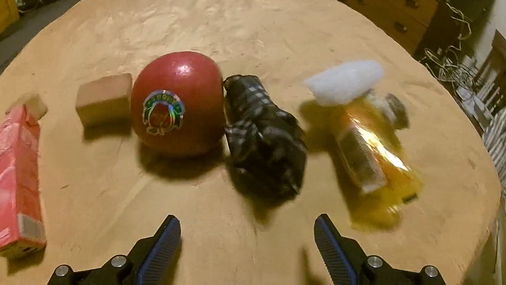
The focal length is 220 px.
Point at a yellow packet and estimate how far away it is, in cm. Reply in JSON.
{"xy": [374, 152], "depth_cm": 14.4}
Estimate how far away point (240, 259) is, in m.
0.128
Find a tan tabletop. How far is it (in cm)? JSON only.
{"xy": [247, 22], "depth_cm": 35.2}
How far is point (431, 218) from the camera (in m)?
0.154
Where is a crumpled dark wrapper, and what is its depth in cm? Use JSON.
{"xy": [265, 138], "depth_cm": 13.2}
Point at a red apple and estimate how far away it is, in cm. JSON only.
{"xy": [177, 105], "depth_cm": 13.1}
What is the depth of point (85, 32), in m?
0.310
